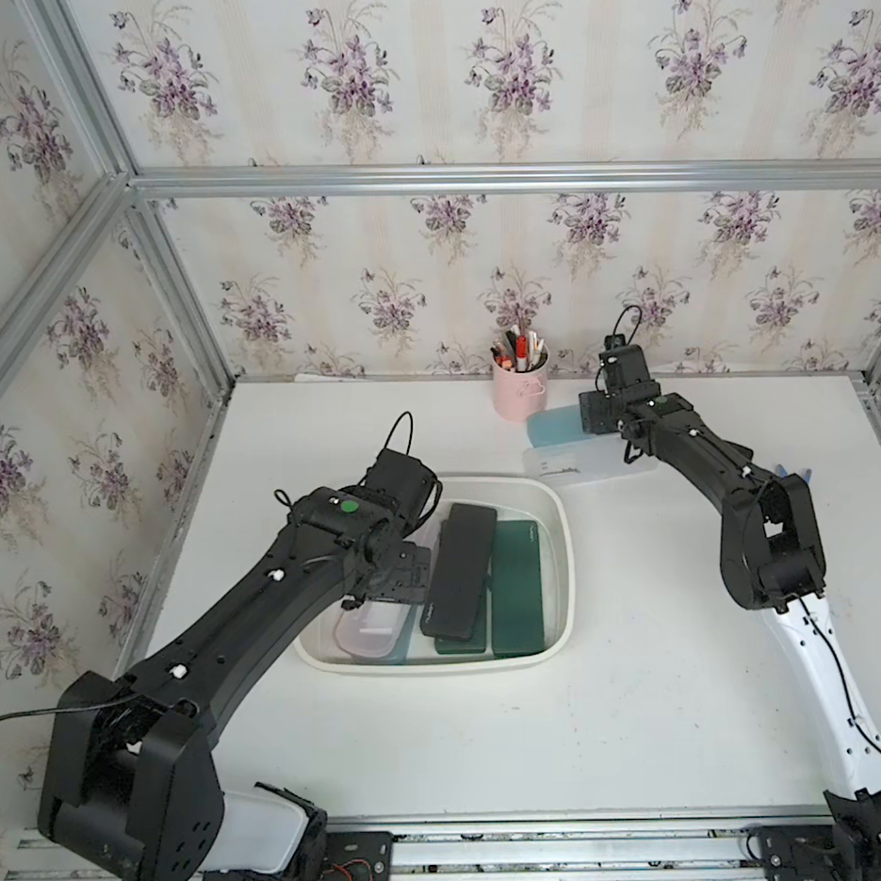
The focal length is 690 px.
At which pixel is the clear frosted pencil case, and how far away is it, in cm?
(367, 631), 87.0 cm
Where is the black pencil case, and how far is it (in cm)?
(460, 562), 96.1 cm
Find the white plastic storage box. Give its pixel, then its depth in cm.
(499, 549), 99.3 cm
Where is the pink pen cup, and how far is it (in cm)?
(517, 395), 111.6 cm
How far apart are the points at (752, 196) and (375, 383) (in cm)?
69.8
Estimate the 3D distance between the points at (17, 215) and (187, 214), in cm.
26.0
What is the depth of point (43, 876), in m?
0.753
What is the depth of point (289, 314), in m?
1.165
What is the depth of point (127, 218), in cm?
97.6
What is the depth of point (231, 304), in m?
1.145
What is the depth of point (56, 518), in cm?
83.5
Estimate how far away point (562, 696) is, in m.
0.874
